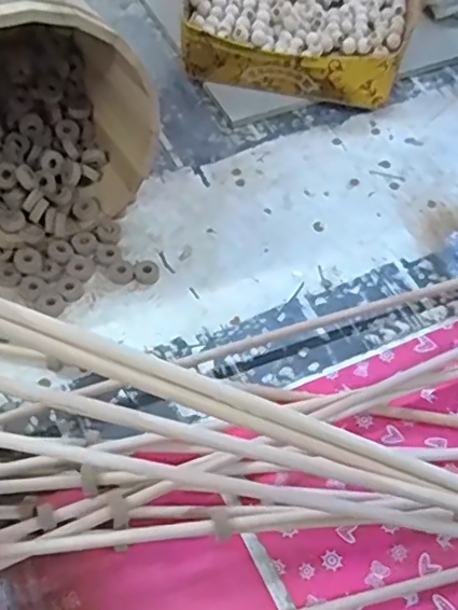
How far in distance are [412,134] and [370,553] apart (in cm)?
52.6

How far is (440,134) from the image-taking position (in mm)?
817

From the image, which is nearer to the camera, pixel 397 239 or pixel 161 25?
pixel 397 239

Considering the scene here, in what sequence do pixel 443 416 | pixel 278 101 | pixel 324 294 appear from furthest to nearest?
pixel 278 101
pixel 324 294
pixel 443 416

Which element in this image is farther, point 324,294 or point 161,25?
point 161,25

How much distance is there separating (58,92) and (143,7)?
290 mm

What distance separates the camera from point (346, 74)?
0.78 metres

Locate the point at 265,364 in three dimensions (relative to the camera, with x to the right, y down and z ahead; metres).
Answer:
(0.035, 0.059, 0.600)

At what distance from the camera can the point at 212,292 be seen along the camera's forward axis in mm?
650

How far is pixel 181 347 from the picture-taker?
608mm

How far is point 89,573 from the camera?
46.9 cm

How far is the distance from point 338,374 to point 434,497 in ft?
0.74

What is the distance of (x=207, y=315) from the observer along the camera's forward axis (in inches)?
24.87

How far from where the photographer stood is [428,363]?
0.60 meters

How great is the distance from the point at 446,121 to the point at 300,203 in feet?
0.81

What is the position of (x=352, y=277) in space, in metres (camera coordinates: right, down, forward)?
(0.131, -0.026, 0.673)

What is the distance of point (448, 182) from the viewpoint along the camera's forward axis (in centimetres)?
76.3

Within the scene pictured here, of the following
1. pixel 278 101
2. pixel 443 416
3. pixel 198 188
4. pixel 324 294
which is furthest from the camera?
pixel 278 101

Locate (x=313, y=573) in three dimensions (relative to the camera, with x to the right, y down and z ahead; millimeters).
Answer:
(68, 216, 481)

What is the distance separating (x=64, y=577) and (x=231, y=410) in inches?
8.90

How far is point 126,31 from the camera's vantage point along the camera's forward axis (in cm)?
90.1

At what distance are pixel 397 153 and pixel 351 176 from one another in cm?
7.1

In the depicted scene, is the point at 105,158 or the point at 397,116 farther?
the point at 397,116
